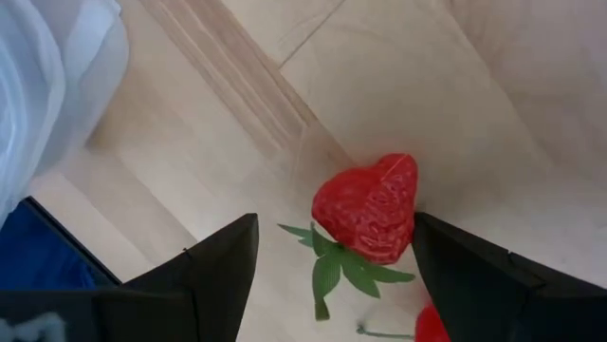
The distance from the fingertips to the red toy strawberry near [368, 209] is 2.4 centimeters.
